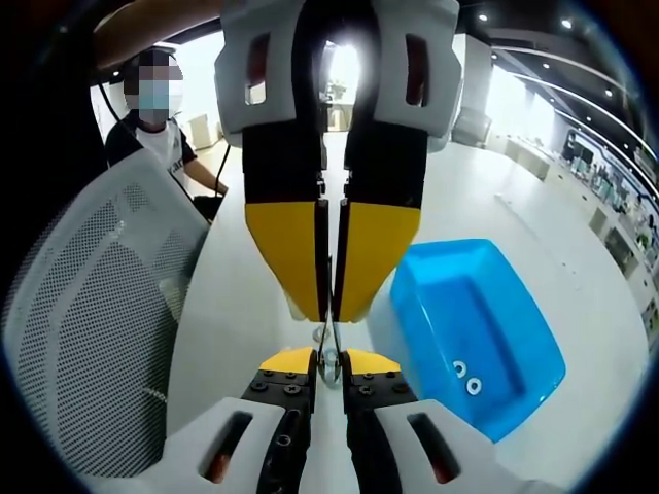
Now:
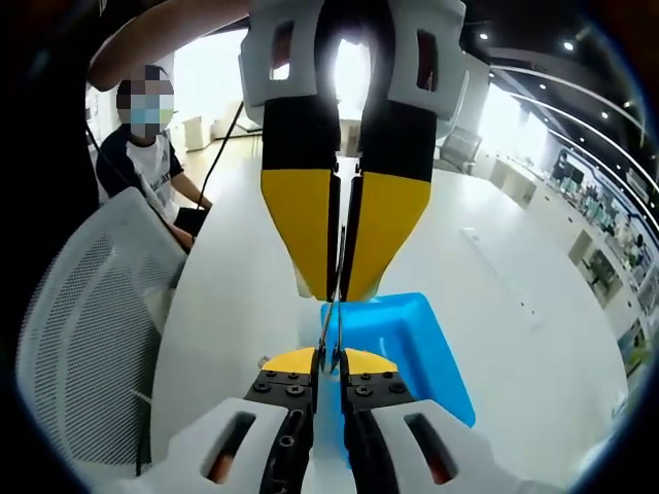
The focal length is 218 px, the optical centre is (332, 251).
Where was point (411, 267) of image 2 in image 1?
[459, 226]
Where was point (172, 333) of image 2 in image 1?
[194, 313]
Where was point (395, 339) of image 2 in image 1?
[464, 296]
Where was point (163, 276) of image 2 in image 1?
[181, 248]
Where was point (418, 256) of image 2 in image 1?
[463, 217]
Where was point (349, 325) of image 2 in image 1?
[417, 282]
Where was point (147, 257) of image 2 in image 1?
[163, 226]
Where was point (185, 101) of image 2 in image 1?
[189, 101]
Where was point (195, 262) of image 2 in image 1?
[219, 232]
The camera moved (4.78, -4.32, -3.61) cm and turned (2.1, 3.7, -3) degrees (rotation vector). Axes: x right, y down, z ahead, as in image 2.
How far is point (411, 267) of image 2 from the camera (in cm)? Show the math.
Match in image 1: (459, 226)
Lens distortion: too large to triangulate
Depth ≈ 34.3 cm
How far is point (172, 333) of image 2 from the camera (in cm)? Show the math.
Match in image 1: (194, 313)
Lens distortion: too large to triangulate
Depth ≈ 20.5 cm
